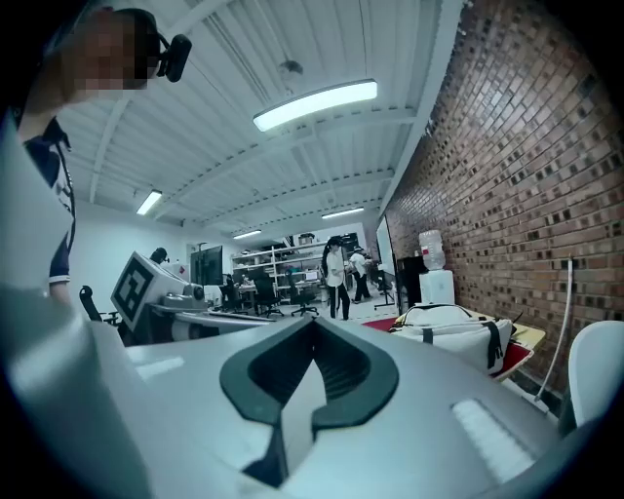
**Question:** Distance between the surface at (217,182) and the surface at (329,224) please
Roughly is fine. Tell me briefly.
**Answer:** approx 3.2 meters

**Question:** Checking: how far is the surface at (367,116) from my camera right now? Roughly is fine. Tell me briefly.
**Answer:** Roughly 1.5 meters.

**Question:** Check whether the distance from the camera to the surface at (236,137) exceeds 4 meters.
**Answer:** no

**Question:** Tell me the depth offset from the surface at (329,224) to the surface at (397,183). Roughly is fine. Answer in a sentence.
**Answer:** I'd say -2.0 meters.

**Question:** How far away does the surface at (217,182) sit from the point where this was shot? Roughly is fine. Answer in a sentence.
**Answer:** Its depth is about 2.5 meters.

